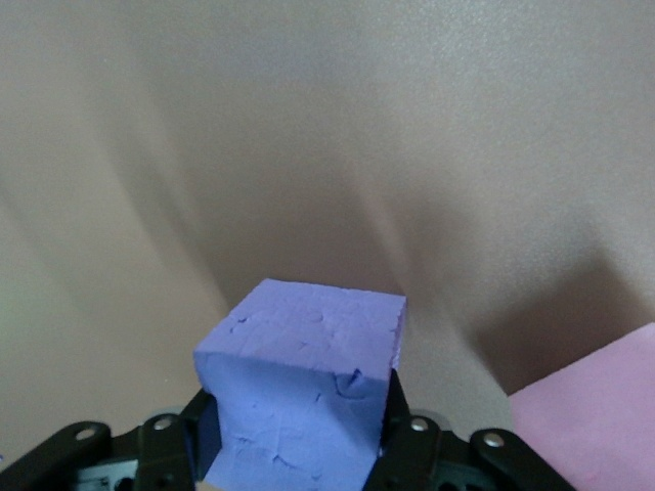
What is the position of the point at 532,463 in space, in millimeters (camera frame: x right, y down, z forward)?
(50, 53, 96)

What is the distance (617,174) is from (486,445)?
0.096 m

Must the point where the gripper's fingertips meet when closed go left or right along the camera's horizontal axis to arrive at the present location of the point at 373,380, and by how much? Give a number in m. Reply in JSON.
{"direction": "right", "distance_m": 0.022}

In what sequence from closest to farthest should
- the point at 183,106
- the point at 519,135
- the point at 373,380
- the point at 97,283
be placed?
the point at 373,380 → the point at 519,135 → the point at 183,106 → the point at 97,283

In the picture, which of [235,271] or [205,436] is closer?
[205,436]

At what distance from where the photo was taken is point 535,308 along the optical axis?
0.489 feet

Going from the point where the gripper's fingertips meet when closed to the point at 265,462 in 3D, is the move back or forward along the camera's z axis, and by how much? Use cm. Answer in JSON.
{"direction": "back", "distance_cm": 3.2}

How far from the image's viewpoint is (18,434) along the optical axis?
278 millimetres

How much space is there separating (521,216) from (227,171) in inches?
4.62

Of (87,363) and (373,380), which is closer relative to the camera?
(373,380)

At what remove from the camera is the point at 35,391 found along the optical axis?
25.8 cm

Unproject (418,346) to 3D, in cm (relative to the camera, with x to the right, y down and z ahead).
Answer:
(3.7, 4.1, 16.8)

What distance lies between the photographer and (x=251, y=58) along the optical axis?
0.497ft

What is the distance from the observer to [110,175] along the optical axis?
0.187 metres

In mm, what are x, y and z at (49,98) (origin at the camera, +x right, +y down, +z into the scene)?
(-132, -71, 184)

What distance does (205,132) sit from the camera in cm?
16.6

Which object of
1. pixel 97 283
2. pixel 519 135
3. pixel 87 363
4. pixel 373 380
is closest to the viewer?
pixel 373 380

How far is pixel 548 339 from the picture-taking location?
0.151 meters

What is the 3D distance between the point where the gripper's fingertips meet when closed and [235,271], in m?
0.065

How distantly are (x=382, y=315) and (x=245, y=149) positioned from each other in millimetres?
87

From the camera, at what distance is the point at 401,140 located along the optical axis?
0.475 ft

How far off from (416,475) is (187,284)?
0.469ft

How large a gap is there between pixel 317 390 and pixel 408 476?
0.128 feet

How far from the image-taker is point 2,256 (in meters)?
0.227

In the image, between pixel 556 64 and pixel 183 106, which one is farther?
pixel 183 106

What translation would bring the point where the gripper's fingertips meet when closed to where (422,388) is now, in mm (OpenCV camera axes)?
(50, -2, 9)

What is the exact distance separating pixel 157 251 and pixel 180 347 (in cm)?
5.3
